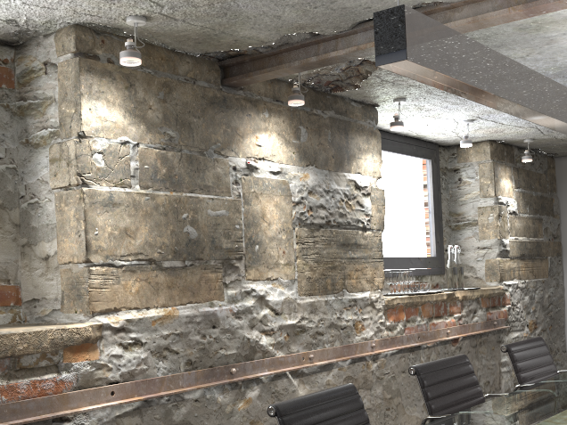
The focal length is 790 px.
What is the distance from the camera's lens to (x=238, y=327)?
339cm

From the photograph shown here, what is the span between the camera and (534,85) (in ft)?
7.08

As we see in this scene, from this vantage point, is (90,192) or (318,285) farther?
(318,285)

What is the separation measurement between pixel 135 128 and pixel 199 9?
537mm

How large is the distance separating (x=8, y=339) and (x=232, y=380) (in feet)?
3.37

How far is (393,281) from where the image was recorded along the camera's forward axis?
15.3 feet

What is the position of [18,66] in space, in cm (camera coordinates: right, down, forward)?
(-101, -55, 306)

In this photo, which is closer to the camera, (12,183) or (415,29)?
(415,29)

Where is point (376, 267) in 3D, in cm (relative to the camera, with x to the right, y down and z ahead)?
(51, 31, 435)

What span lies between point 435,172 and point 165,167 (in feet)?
10.1

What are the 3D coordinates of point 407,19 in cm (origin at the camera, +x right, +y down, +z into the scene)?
(25, -39, 161)

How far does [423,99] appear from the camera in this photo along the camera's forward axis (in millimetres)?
4351

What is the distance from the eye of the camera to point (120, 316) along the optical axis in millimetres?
2906

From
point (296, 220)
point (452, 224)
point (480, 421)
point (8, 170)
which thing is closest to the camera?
point (480, 421)

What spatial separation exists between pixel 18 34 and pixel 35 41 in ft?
0.25

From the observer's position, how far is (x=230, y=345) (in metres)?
3.34

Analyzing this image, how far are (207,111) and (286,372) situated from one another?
1241 mm

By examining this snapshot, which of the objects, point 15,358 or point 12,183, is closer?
point 15,358

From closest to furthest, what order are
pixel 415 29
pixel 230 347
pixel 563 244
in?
pixel 415 29
pixel 230 347
pixel 563 244

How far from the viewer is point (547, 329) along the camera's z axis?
6.37 m

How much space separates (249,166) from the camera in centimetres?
354

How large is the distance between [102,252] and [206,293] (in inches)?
22.2

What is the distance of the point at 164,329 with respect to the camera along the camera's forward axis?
10.0 ft
